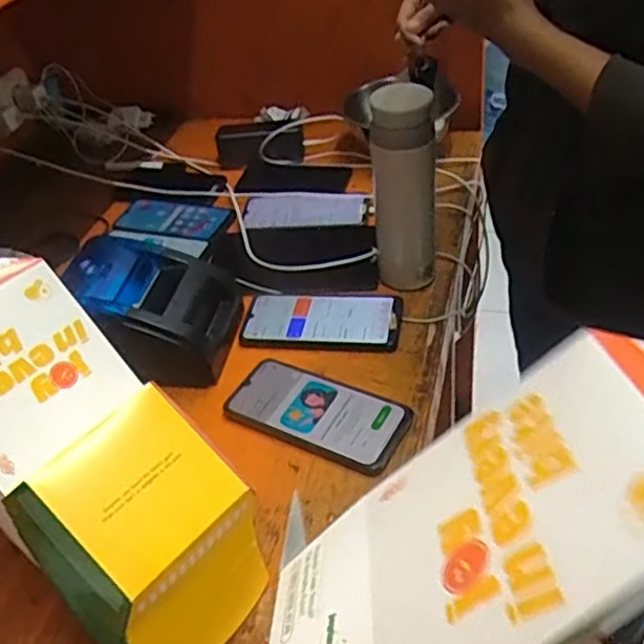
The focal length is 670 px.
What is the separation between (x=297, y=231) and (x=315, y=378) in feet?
0.917

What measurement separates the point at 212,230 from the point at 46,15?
567 mm

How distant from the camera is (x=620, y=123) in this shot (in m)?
0.532

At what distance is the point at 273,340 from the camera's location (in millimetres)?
729

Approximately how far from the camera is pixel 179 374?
688mm

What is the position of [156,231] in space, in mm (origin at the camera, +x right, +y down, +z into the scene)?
(-232, -128, 947)

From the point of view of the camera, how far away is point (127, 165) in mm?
1103

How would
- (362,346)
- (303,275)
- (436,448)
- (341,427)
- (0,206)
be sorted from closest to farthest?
(436,448) < (341,427) < (362,346) < (303,275) < (0,206)

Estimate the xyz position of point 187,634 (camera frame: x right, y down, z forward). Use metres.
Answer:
(-0.092, 0.213, 0.460)

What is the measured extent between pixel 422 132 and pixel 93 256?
366 mm

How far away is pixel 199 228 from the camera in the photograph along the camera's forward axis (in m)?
0.939

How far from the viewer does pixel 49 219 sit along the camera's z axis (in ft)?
3.252

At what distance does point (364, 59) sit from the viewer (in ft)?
3.592

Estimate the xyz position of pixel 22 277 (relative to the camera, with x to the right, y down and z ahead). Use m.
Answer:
(-0.197, -0.029, 0.442)

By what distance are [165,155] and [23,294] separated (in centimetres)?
72.3

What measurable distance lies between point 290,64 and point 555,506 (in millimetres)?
1099

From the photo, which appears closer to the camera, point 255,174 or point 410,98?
point 410,98

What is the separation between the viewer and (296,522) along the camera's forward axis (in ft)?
1.027

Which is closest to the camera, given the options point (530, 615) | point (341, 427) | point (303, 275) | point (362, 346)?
point (530, 615)

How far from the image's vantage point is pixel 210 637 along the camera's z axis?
47.6cm

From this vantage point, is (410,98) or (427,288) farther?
(427,288)

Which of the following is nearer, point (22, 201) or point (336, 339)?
point (336, 339)

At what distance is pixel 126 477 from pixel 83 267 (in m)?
0.376
